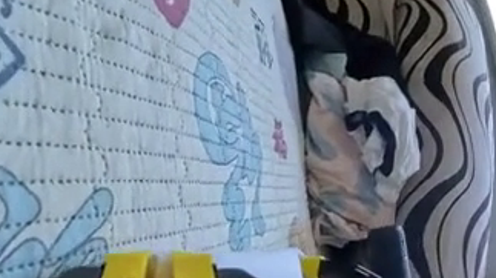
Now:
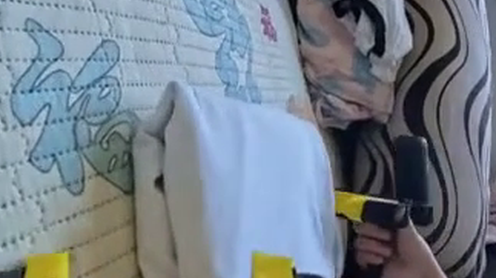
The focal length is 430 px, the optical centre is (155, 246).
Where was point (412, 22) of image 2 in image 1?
[421, 140]
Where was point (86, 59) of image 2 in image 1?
[70, 217]
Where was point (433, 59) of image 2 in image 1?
[439, 180]
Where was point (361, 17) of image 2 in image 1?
[372, 133]
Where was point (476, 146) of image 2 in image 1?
[472, 272]
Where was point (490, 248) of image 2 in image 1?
out of view
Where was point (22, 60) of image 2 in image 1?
out of view
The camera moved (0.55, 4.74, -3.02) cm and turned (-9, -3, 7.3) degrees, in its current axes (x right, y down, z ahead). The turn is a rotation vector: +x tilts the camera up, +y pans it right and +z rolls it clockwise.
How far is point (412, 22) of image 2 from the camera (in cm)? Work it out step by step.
Match in image 1: (421, 140)
Lens distortion: too large to triangulate
Estimated depth ≈ 54.0 cm
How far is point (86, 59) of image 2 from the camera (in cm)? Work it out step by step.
Match in image 1: (70, 217)
Lens distortion: too large to triangulate
Estimated depth ≈ 15.9 cm
